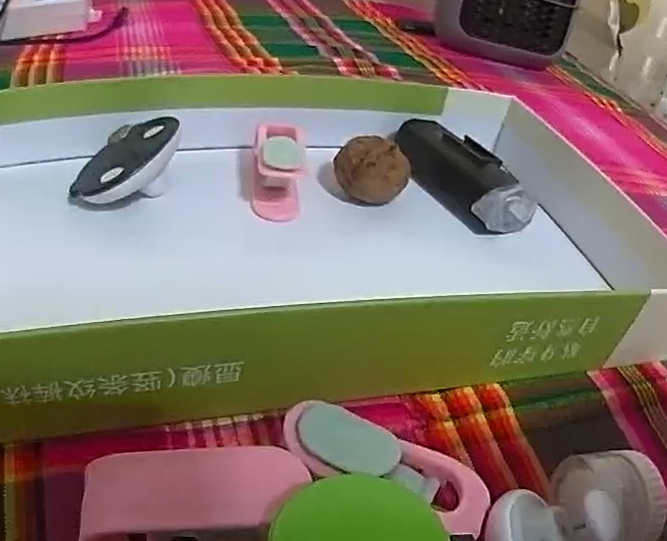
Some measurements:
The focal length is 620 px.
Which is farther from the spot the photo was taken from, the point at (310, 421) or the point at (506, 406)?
the point at (506, 406)
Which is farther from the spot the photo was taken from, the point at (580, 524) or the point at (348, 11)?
the point at (348, 11)
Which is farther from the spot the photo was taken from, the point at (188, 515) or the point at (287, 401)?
the point at (287, 401)
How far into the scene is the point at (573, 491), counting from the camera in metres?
0.125 meters
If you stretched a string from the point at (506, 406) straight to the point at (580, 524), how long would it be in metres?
0.054 meters
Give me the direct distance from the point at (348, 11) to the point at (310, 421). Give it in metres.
0.471 meters
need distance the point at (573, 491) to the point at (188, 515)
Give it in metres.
0.085 meters
